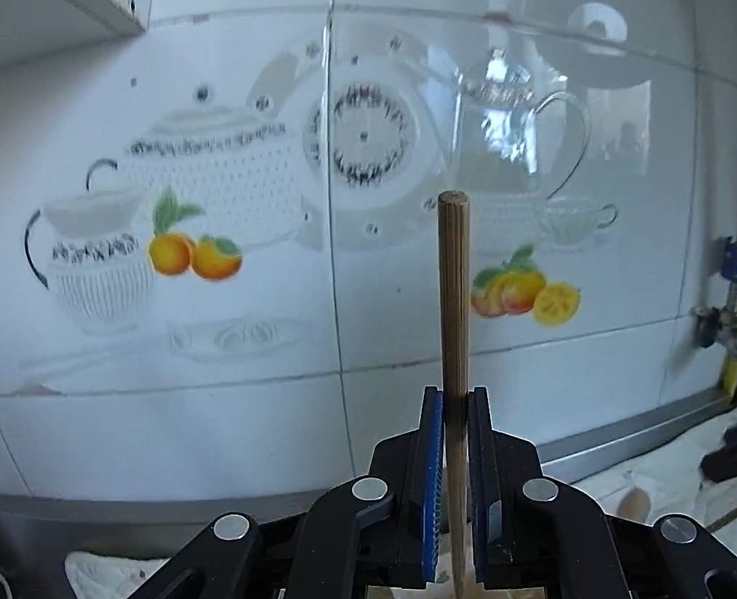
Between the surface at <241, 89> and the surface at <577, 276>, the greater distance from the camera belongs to the surface at <577, 276>.
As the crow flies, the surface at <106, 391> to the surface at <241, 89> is 236 millimeters.
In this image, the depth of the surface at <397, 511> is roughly 77 millimeters.
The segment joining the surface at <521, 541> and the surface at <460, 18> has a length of 305 millimeters.
